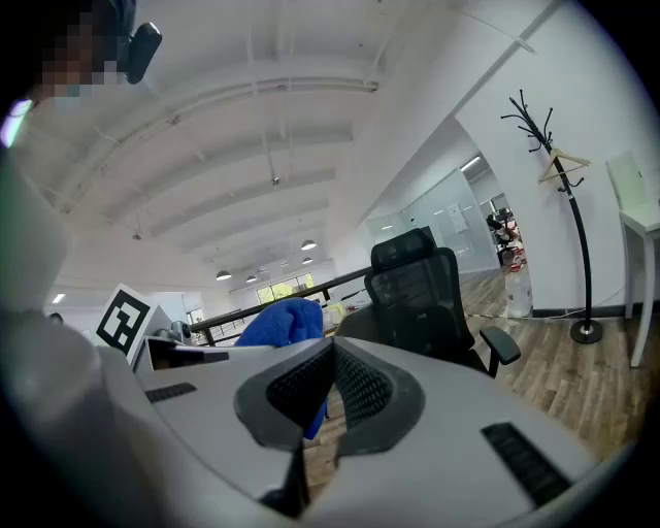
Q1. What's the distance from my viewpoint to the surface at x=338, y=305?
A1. approximately 1.03 metres

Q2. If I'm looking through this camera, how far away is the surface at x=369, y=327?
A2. approximately 0.92 metres

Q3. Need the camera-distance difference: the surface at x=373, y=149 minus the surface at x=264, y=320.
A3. approximately 2.10 metres

